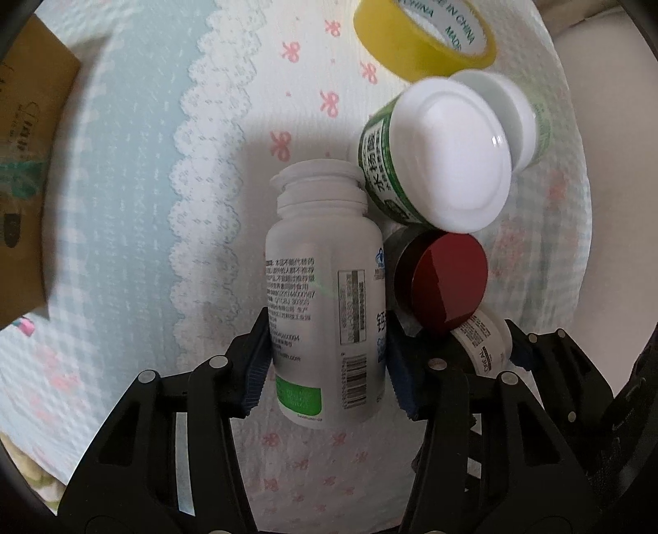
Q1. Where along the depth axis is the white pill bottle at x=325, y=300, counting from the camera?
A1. 8.7 centimetres

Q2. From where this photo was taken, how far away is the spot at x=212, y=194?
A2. 10.6 centimetres

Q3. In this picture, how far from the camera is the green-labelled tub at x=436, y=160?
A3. 8.1 centimetres

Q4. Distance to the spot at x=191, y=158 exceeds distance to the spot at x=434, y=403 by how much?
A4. 3.6 centimetres

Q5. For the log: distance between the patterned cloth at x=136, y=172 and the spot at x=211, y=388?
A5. 10.3 centimetres

